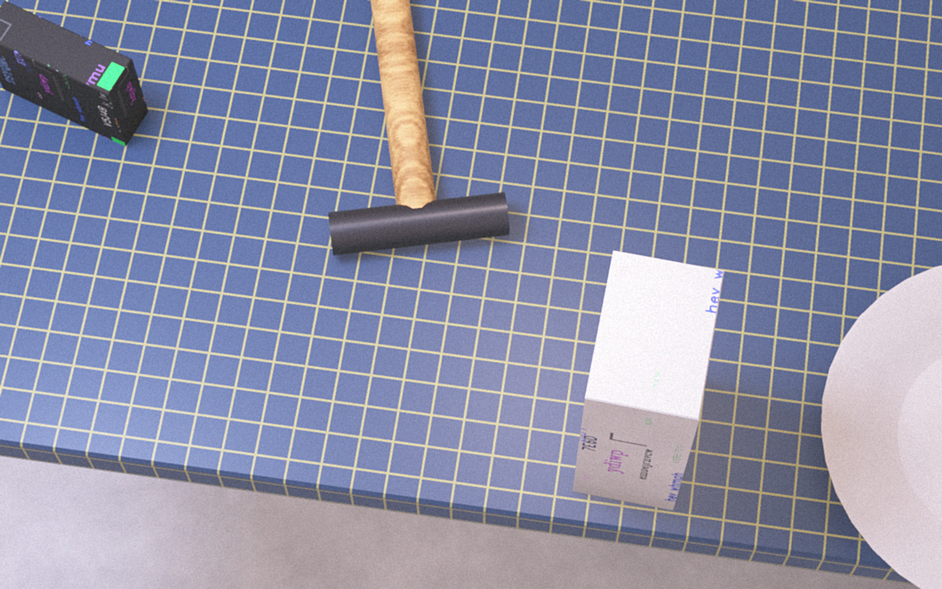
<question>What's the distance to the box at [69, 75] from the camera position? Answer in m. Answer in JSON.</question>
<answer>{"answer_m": 1.26}</answer>
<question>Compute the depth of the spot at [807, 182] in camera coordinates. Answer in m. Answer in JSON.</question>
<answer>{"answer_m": 1.30}</answer>
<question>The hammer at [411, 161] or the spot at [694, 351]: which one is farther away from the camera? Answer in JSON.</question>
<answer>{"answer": "hammer at [411, 161]"}</answer>
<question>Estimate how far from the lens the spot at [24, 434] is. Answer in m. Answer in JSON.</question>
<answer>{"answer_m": 1.24}</answer>
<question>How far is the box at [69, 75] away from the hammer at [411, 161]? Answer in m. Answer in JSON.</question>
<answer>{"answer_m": 0.22}</answer>
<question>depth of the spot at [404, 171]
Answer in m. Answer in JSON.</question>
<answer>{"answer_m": 1.28}</answer>
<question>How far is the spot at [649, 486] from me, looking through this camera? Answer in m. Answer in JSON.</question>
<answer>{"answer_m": 1.18}</answer>
